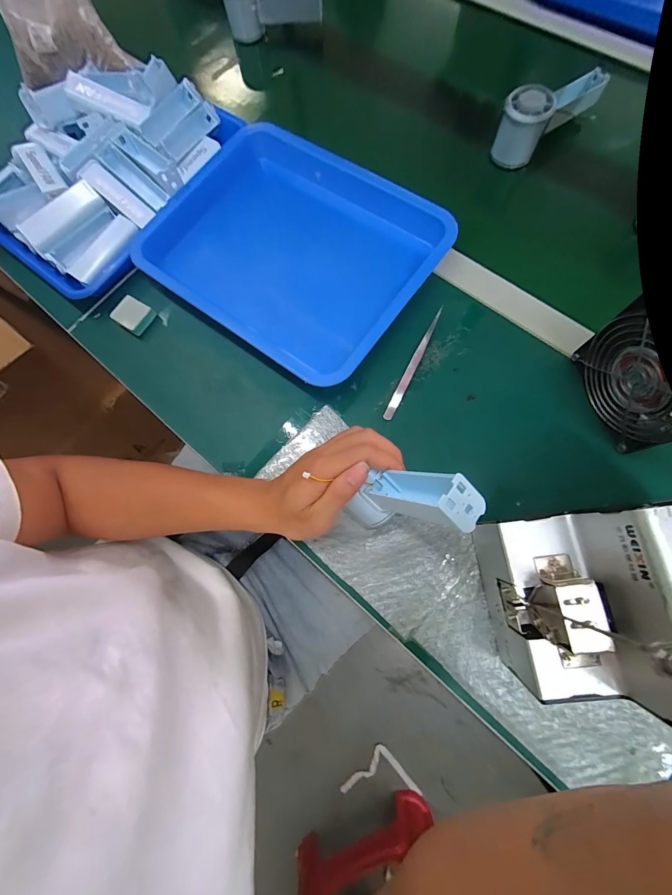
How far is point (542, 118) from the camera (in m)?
0.394
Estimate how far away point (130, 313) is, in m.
0.407
